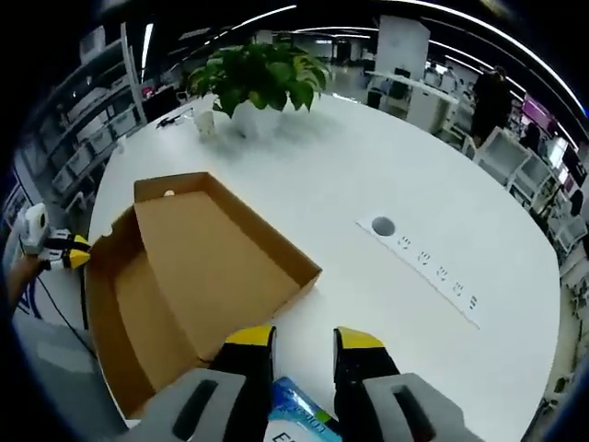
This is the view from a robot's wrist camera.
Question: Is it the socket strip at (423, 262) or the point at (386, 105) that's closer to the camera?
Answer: The socket strip at (423, 262)

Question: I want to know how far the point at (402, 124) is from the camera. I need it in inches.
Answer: ~23.9 inches

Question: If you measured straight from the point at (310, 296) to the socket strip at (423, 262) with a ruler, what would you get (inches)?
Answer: ~7.4 inches

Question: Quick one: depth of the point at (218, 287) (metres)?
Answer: ~0.192 metres

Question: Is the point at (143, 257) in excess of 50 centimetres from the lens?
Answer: No

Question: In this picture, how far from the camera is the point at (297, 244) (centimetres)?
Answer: ~29.3 centimetres

